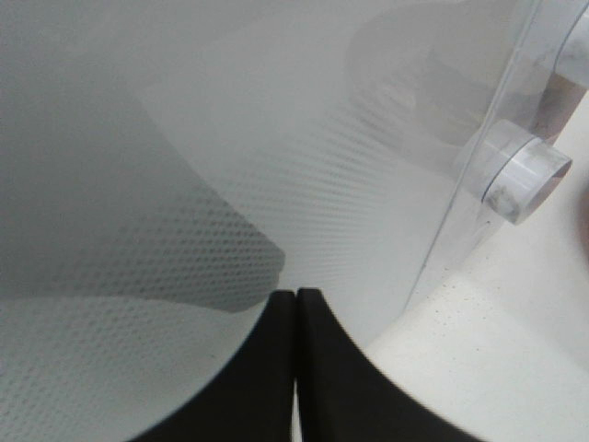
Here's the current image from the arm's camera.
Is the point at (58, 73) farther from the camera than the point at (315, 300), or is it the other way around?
That would be the point at (315, 300).

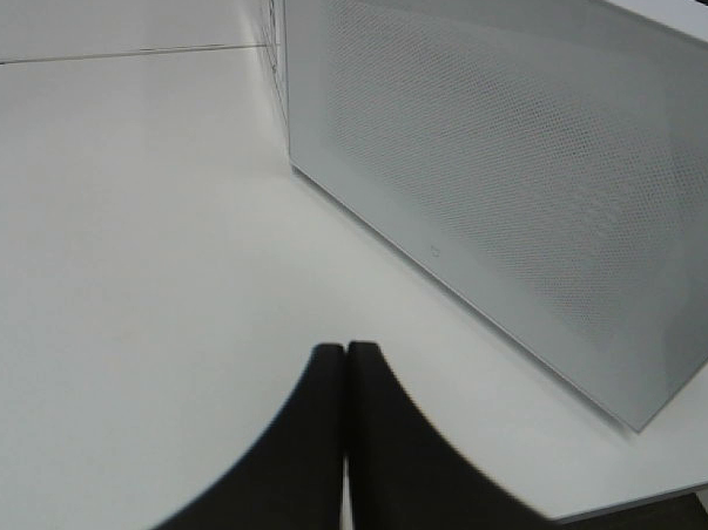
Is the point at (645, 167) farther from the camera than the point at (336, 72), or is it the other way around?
That would be the point at (336, 72).

